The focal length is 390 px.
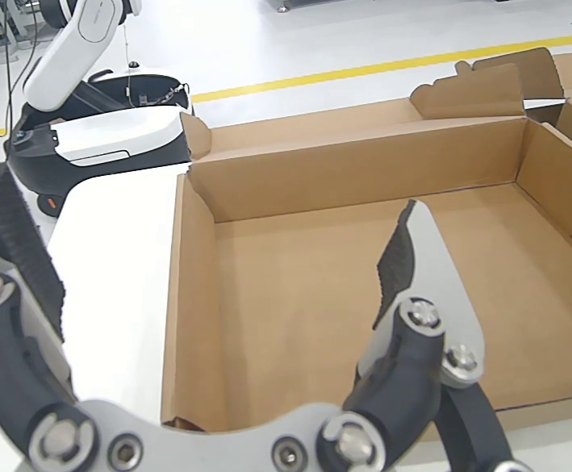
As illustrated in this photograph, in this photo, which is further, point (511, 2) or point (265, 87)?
point (511, 2)

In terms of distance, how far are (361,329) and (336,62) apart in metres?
2.04

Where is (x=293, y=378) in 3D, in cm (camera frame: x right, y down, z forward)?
(0.4, 9.7, 28.3)

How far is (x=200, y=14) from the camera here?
268.5 cm

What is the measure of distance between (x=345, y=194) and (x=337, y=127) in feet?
0.74

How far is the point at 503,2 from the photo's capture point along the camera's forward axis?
2503 millimetres

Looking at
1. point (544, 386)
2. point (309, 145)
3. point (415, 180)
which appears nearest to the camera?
point (544, 386)

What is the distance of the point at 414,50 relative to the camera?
6.958 feet

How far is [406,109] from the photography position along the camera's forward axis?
589 millimetres

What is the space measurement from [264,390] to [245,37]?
8.207ft

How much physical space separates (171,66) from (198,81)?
28.4 centimetres

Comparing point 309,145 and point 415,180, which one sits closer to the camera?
point 309,145

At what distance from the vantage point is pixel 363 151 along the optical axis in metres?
0.36

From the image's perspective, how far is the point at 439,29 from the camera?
2268 mm

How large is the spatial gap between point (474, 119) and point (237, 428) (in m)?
0.33

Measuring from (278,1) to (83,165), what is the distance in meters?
2.32

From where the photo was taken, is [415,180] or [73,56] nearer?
[415,180]

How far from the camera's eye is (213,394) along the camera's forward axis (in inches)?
10.11

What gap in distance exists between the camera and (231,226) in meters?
0.38

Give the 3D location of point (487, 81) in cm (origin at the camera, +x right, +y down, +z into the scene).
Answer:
(20.0, -15.4, 40.6)

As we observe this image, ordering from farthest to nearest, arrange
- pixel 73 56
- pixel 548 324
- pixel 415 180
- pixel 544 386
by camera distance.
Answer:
pixel 73 56
pixel 415 180
pixel 548 324
pixel 544 386

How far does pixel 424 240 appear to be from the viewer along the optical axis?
0.384 ft

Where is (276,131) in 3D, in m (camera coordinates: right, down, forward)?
(-0.013, -0.154, 0.571)
